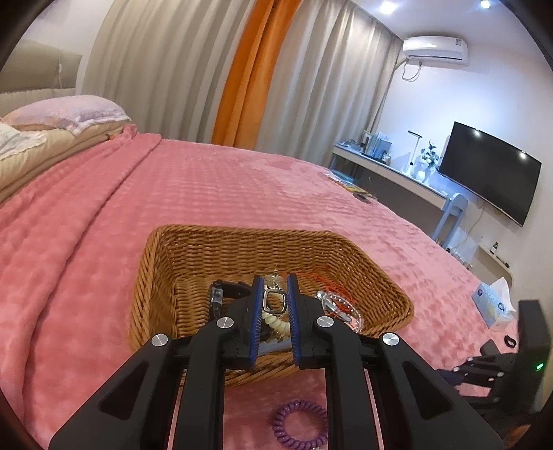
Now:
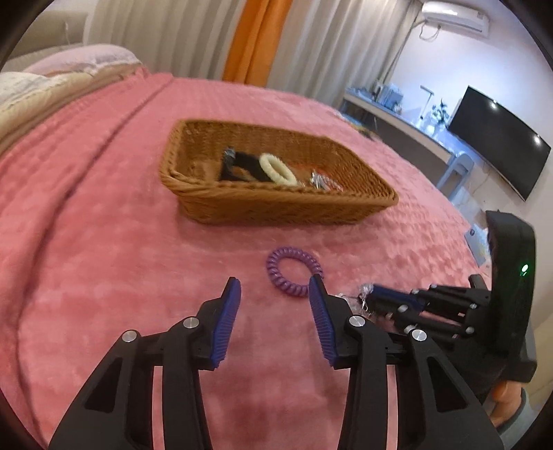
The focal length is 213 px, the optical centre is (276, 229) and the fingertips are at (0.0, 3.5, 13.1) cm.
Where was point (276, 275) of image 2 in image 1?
[284, 438]
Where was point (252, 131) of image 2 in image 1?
[243, 237]
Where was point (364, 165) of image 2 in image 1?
[373, 268]
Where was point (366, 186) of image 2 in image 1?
[376, 293]
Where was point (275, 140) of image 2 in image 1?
[270, 245]
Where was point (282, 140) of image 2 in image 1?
[279, 244]
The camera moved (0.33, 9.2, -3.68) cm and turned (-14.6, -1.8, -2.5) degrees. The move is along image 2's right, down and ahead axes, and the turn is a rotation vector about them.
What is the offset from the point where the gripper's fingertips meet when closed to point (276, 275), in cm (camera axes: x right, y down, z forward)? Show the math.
In image 1: (284, 438)
Lens distortion: too large to triangulate
Estimated depth ≈ 17.9 cm
Right of the camera = (x - centre x) * depth / focal length = (276 - 276) * 17.9 / 213 = 0.0 cm
Down from the camera = (y - centre y) * depth / focal length = (275 - 229) * 17.9 / 213 = 3.9 cm
From the fingertips = (right, down, depth) - fingertips = (0.0, 3.9, 17.9) - (0.0, 3.5, 13.1) = (0.0, 0.4, 4.8) cm
Would closing now pinch that exact spot? no
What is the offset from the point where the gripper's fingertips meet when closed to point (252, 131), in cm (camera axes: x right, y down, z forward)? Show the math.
In image 1: (243, 237)
Lens distortion: too large to triangulate
Estimated depth ≈ 30.4 cm
Right of the camera ≈ -3.7 cm
Down from the camera ≈ -15.1 cm
From the fingertips = (right, down, depth) - fingertips = (-3.7, -15.1, 30.4) - (0.0, 3.5, 13.1) = (-3.7, -18.6, 17.3) cm
Would closing now pinch that exact spot? no
